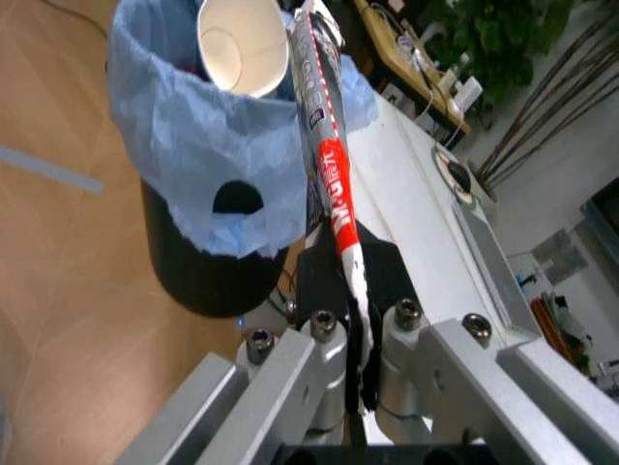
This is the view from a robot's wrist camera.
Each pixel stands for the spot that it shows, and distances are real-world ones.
- d(point column 106, row 267, point column 486, row 60): 2.83 meters
- point column 543, row 288 distance from viewpoint: 2.10 meters
- 3D dist point column 543, row 288 to point column 34, row 167: 2.77 meters
